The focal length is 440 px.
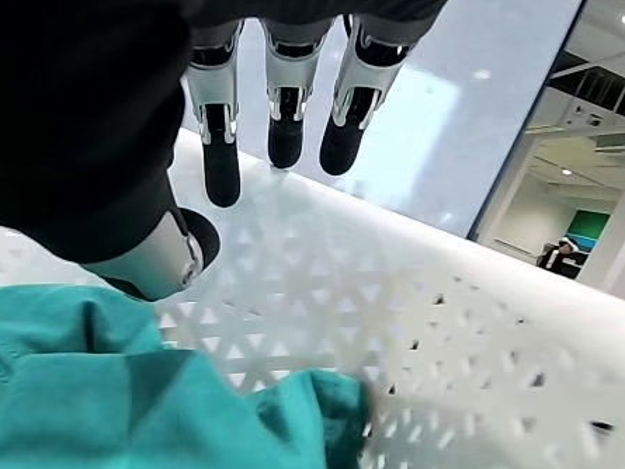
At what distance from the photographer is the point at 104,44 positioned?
51mm

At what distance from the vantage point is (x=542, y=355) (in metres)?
0.104

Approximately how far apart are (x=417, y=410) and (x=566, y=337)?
4.8 centimetres

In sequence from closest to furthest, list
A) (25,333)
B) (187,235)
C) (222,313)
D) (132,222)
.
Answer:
(132,222) < (187,235) < (25,333) < (222,313)

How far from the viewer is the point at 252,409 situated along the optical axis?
0.442 ft

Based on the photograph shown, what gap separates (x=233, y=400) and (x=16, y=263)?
145 mm

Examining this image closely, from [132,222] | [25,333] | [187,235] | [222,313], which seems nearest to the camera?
[132,222]

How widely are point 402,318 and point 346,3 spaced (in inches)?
3.99

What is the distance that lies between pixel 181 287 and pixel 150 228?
0.026m

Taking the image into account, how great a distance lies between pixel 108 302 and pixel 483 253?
126 mm

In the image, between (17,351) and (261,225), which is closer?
(17,351)

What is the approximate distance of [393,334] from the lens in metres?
0.155

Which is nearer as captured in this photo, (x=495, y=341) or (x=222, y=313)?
(x=495, y=341)

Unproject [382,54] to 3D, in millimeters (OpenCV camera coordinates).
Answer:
(18, -47, 122)

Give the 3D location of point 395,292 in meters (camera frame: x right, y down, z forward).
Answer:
(0.029, 0.021, 0.163)

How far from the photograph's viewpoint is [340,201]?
199 mm

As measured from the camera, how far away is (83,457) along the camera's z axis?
11.2cm

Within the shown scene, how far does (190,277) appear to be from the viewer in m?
0.104

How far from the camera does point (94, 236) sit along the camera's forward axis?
71mm

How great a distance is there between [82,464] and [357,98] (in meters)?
0.134

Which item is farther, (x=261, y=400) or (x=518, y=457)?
(x=261, y=400)

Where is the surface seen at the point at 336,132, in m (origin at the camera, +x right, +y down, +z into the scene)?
(0.008, -0.035, 0.155)

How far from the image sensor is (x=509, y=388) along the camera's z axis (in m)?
0.106
